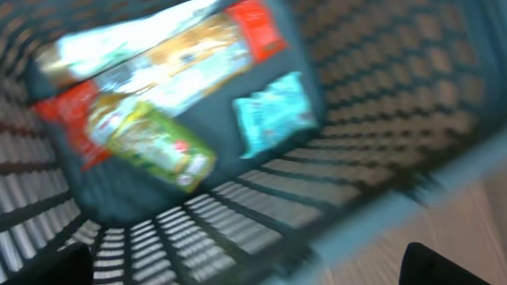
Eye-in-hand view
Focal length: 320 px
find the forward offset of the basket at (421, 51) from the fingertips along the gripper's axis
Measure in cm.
26.9 centimetres

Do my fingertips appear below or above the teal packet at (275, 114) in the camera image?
below

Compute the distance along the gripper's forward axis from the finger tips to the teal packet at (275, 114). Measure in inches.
13.1 inches

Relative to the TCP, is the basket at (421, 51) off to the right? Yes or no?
yes

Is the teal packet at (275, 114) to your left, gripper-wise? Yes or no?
no

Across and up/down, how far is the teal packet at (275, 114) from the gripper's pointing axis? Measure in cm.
right by 4.7 centimetres and down by 7.8 centimetres

